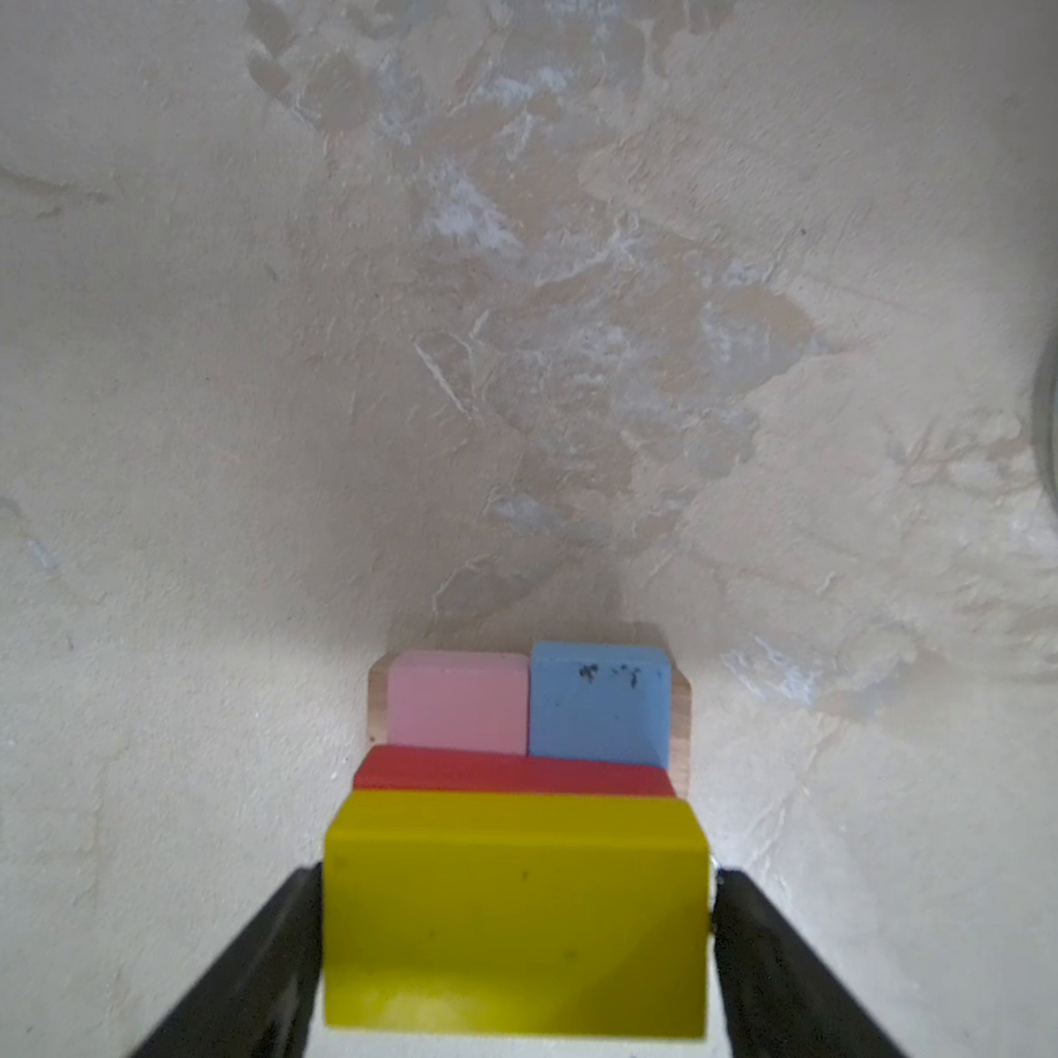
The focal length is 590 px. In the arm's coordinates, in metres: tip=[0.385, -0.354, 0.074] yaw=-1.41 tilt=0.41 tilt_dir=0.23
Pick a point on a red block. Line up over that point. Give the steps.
Red block: at (512, 772)
Spot straight below the gripper: (516, 854)
Offset right in the picture ≈ -0.001 m
Offset up in the picture ≈ 0.003 m
Picture right, in the arm's axes = (cos(yaw), sin(yaw)) = (cos(-1.41), sin(-1.41)) = (0.160, -0.987)
Picture up, in the arm's axes = (-sin(yaw), cos(yaw)) = (0.987, 0.160)
Move = offset right × picture right + offset up × picture up = -0.001 × (0.160, -0.987) + 0.003 × (0.987, 0.160) = (0.003, 0.001) m
Target = tip + move = (0.385, -0.354) + (0.003, 0.001) = (0.388, -0.353) m
Distance to move = √(0.003² + 0.001²) = 0.003 m
Lined up already (within 0.02 m)? 0.003 < 0.02, so yes
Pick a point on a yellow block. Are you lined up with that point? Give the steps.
Yellow block: at (512, 924)
Spot straight below the gripper: (516, 854)
Offset right in the picture ≈ 0.000 m
Offset up in the picture ≈ -0.009 m
Picture right, in the arm's axes = (cos(yaw), sin(yaw)) = (cos(-1.41), sin(-1.41)) = (0.160, -0.987)
Picture up, in the arm's axes = (-sin(yaw), cos(yaw)) = (0.987, 0.160)
Move = offset right × picture right + offset up × picture up = 0.000 × (0.160, -0.987) + (-0.009) × (0.987, 0.160) = (-0.009, -0.001) m
Target = tip + move = (0.385, -0.354) + (-0.009, -0.001) = (0.376, -0.355) m
Distance to move = √((-0.009)² + (-0.001)²) = 0.009 m
Lined up (within 0.02 m)? 0.009 < 0.02, so yes
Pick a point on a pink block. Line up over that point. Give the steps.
Pink block: at (458, 702)
Spot straight below the gripper: (516, 854)
Offset right in the picture ≈ -0.013 m
Offset up in the picture ≈ 0.013 m
Picture right, in the arm's axes = (cos(yaw), sin(yaw)) = (cos(-1.41), sin(-1.41)) = (0.160, -0.987)
Picture up, in the arm's axes = (-sin(yaw), cos(yaw)) = (0.987, 0.160)
Move = offset right × picture right + offset up × picture up = -0.013 × (0.160, -0.987) + 0.013 × (0.987, 0.160) = (0.011, 0.015) m
Target = tip + move = (0.385, -0.354) + (0.011, 0.015) = (0.396, -0.339) m
Distance to move = √(0.011² + 0.015²) = 0.019 m
Lined up already (within 0.02 m)? 0.019 < 0.02, so yes
